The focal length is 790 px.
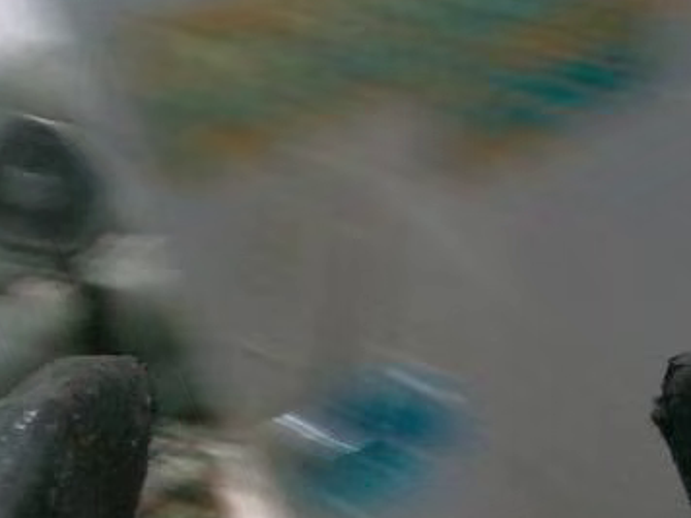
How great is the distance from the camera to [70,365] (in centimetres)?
9.1

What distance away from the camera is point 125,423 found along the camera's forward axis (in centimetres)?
8.6

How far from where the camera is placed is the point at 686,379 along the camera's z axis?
3.54 inches

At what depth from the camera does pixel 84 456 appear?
0.075 meters

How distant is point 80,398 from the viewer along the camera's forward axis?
79mm
